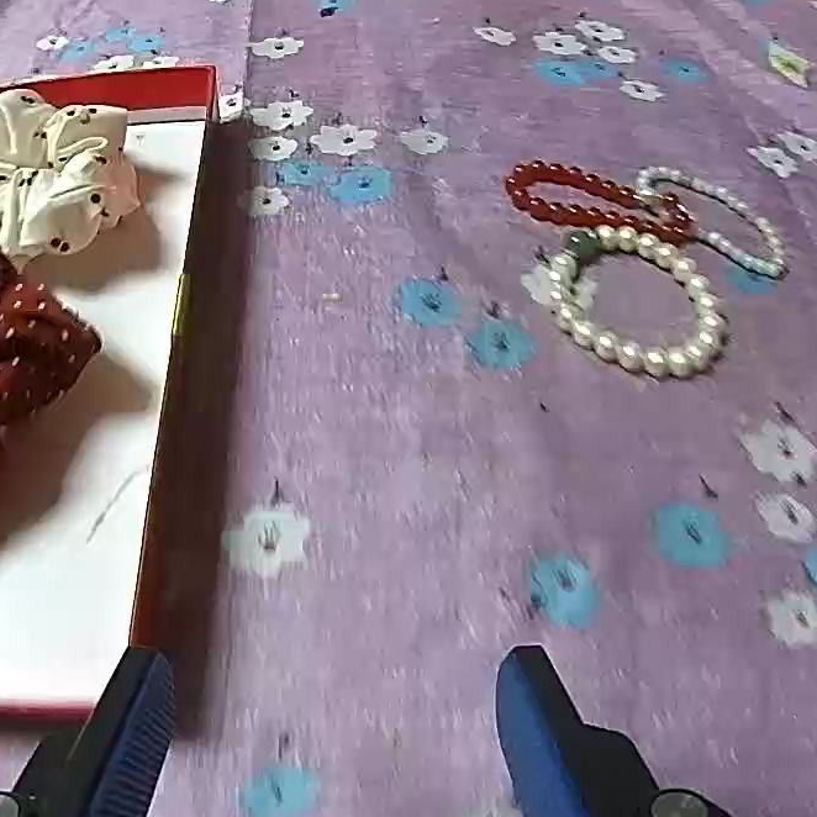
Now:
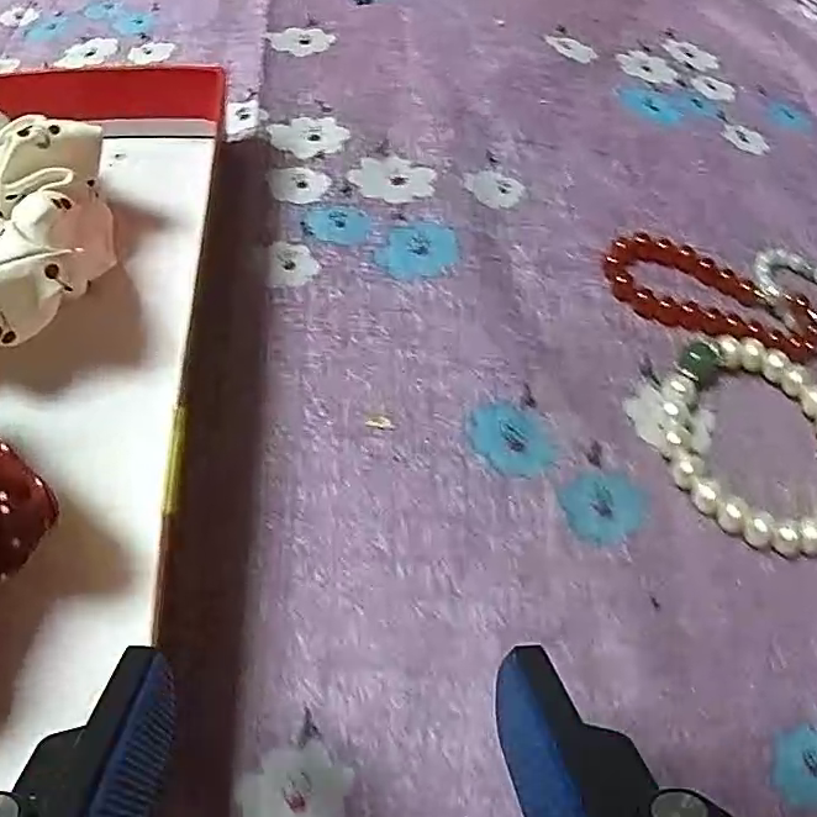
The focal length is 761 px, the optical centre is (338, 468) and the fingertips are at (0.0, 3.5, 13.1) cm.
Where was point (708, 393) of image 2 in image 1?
[589, 267]
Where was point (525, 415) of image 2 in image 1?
[440, 286]
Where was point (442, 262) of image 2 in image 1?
[380, 192]
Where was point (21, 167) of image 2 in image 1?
[69, 137]
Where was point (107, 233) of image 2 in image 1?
[132, 184]
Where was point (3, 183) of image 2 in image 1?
[56, 149]
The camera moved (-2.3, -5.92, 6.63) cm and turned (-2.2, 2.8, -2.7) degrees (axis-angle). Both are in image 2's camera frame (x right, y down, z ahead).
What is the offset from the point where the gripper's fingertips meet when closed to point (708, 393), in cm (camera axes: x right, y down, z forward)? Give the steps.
In image 1: (589, 267)
Lens distortion: too large to triangulate
Estimated depth ≈ 20.3 cm
Right of the camera ≈ 10.8 cm
Down from the camera ≈ -2.2 cm
Offset = (right, down, depth) - fingertips = (10.8, -2.2, 20.3) - (0.0, 3.5, 13.1) = (10.8, -5.7, 7.2) cm
Would the fingertips close on that exact spot? no
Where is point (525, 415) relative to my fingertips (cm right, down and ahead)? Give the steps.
In image 1: (440, 286)
Lens distortion: small
Without the rotation = (440, 286) rotated by (2.2, -2.8, 2.7) degrees = (412, 260)
Disparity in y = 260 - 415 = -155 px
Pixels from centre = 260 - 468 = -208 px
Depth = (focal length * move down - pixels from centre * move ahead) / disparity = (761 * (-5.92) - (-208) * 6.63) / (-155) = (-4505.12 - (-1379.04)) / (-155) = -3126.08 / (-155) = 20.2 cm
Right of the camera ≈ 5.1 cm
Down from the camera ≈ -1.5 cm
Offset = (right, down, depth) - fingertips = (5.1, -1.5, 20.2) - (0.0, 3.5, 13.1) = (5.1, -5.0, 7.1) cm
Would the fingertips close on that exact spot? no
